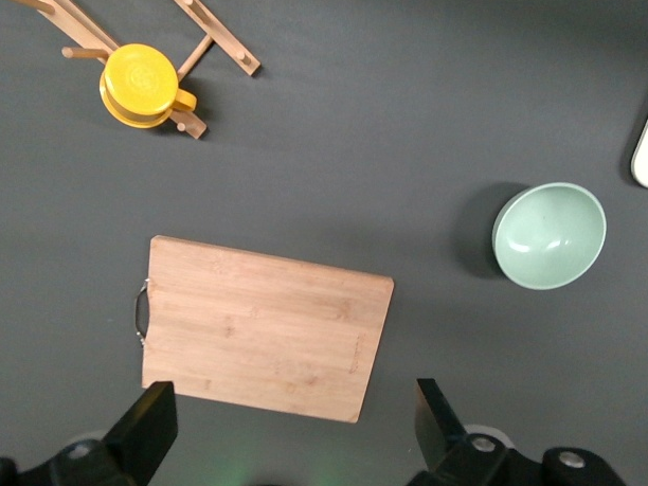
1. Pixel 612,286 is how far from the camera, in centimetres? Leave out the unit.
57.3
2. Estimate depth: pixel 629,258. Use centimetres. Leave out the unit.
56.2
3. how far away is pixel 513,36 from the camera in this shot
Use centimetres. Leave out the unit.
48.4
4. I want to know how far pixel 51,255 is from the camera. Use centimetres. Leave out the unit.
55.8
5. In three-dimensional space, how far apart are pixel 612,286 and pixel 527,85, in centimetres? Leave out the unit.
30.8
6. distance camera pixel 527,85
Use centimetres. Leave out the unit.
49.9
